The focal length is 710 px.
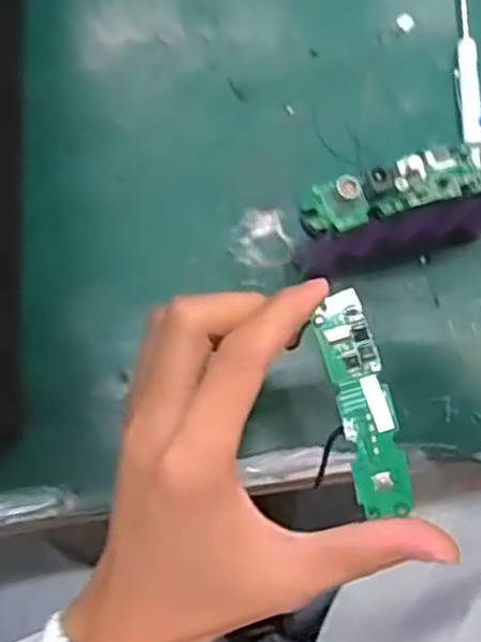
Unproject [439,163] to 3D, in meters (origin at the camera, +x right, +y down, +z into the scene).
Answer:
(0.087, -0.069, 0.302)

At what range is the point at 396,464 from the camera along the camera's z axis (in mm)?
252

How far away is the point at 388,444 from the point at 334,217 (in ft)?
0.321

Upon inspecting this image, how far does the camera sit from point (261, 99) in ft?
1.296

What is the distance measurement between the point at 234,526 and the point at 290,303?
79 millimetres

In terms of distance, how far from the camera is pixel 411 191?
298mm

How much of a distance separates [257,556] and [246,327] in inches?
3.06

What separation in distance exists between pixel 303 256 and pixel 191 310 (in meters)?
0.130

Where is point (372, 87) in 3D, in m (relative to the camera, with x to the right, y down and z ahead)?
(0.077, -0.136, 0.398)

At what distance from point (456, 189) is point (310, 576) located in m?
0.168

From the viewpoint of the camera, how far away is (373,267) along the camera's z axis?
0.373 m

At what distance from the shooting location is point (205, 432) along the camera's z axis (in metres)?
0.246

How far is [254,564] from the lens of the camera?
250 millimetres

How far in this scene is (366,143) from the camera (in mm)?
386

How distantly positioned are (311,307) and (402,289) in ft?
0.427

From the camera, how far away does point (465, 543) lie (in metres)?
0.443

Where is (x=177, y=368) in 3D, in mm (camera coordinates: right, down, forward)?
(-22, 15, 250)

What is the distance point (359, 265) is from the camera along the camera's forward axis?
0.372 m
